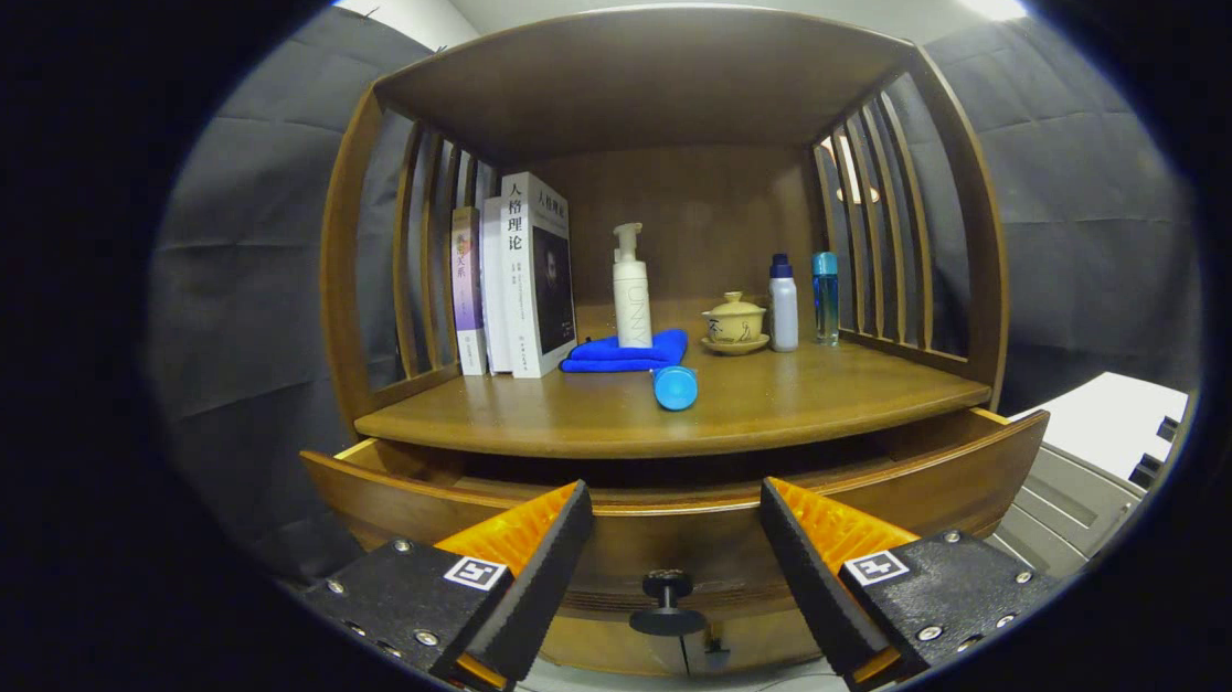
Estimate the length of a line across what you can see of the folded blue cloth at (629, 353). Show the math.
Real size ~ 14.8 cm
Endpoints: (562, 361), (686, 347)
Apparent size = sqrt((686 - 562)**2 + (361 - 347)**2) = 125 px
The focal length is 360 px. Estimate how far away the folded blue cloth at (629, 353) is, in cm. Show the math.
Depth = focal length * real size / apparent size = 360 * 14.8 / 125 = 42.6 cm
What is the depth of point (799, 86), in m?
0.301
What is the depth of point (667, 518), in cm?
12.8
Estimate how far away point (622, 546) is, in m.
0.128
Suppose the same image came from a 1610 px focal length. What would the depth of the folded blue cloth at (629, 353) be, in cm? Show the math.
Depth = focal length * real size / apparent size = 1610 * 14.8 / 125 = 190.6 cm
